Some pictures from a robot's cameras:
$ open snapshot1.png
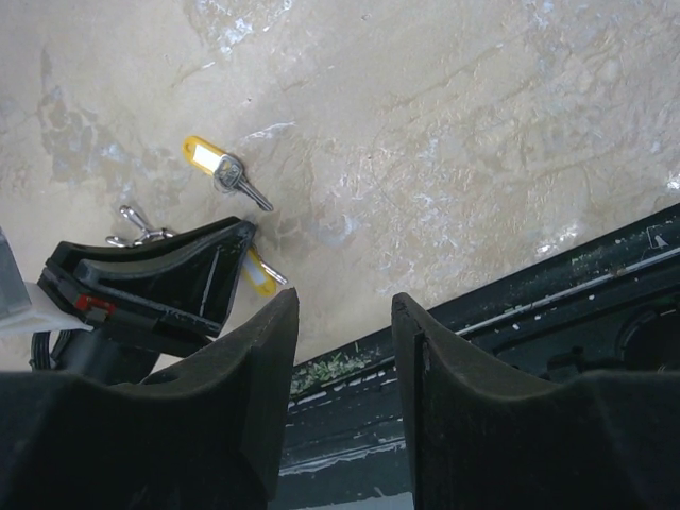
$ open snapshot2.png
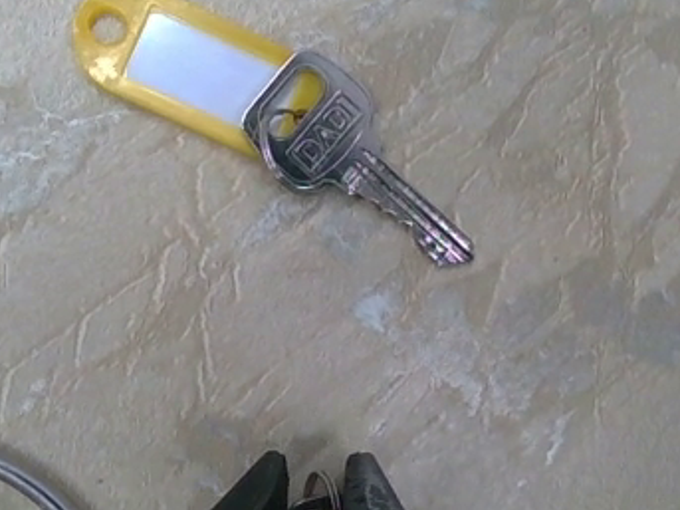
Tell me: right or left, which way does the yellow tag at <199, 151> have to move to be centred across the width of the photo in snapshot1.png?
Right.

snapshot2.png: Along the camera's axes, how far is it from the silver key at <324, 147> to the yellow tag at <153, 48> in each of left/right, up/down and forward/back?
Left 32 mm / up 17 mm / back 5 mm.

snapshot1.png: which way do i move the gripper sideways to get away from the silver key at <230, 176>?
Right.

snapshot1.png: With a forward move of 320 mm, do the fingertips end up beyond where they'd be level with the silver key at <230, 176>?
Yep.

